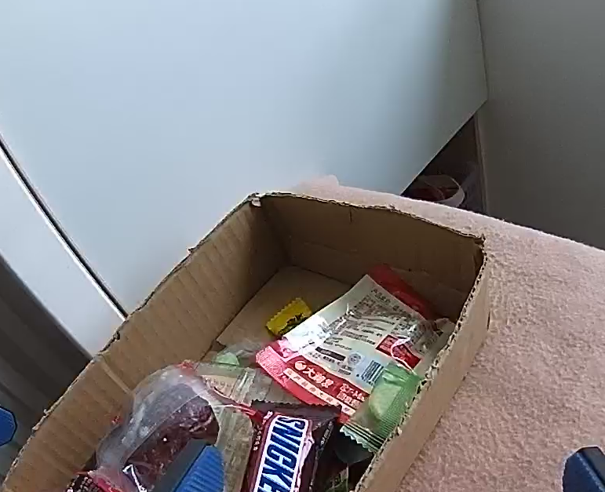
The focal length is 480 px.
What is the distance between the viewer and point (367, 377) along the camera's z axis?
22.1cm

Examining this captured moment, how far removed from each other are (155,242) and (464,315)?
0.240 metres

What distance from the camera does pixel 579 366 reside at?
21.6 cm

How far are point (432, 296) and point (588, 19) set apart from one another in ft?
1.705

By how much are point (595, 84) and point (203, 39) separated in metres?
0.541

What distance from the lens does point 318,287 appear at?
1.047ft

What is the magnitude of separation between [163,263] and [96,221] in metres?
0.069

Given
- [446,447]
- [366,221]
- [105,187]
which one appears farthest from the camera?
[105,187]

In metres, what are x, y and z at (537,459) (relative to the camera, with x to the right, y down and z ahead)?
(0.107, 0.098, 0.189)

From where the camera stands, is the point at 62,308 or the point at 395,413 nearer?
the point at 395,413

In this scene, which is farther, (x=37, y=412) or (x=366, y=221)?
(x=37, y=412)

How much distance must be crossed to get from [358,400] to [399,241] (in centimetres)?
9.4

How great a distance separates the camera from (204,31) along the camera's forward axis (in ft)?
1.101

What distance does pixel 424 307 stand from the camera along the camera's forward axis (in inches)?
10.41

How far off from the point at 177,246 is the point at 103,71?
146 mm

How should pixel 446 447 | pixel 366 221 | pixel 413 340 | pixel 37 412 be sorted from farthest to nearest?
pixel 37 412
pixel 366 221
pixel 413 340
pixel 446 447

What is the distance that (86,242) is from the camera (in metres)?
0.308

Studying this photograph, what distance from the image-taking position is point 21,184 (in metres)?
0.259

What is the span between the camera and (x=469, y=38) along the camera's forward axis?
62.7 centimetres

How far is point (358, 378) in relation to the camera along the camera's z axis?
22.2 cm

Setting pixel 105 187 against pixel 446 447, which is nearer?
pixel 446 447

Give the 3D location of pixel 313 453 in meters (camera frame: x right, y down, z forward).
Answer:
(0.003, 0.084, 0.185)

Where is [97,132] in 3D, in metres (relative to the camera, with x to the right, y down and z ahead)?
(-0.137, -0.078, 0.296)
